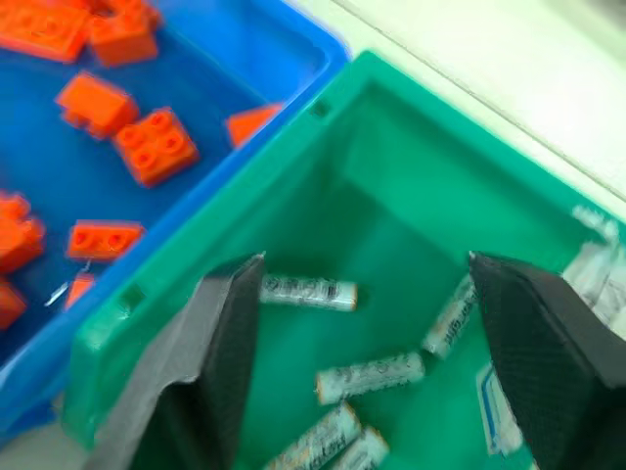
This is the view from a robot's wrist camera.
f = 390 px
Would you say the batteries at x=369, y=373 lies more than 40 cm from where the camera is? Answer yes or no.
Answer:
No
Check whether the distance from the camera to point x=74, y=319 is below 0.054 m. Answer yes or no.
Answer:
No
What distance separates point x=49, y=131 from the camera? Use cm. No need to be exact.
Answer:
20 cm
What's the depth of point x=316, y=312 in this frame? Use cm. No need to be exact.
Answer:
19 cm
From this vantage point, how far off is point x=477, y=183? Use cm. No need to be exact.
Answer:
15 cm
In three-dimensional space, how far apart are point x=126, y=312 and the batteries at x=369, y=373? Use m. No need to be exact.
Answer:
0.12 m
